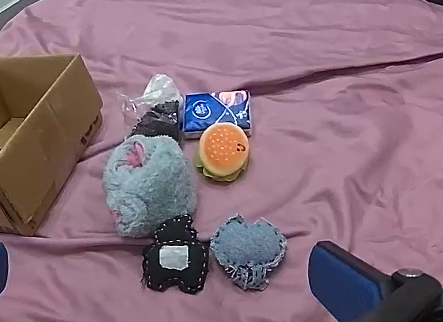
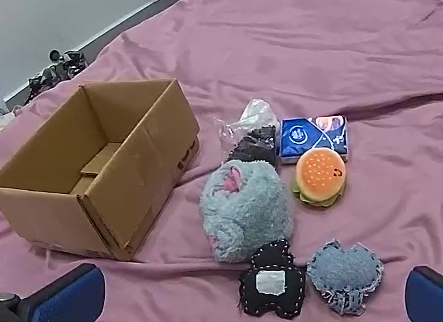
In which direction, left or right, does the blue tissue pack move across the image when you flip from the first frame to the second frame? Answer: right
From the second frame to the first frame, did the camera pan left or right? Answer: right
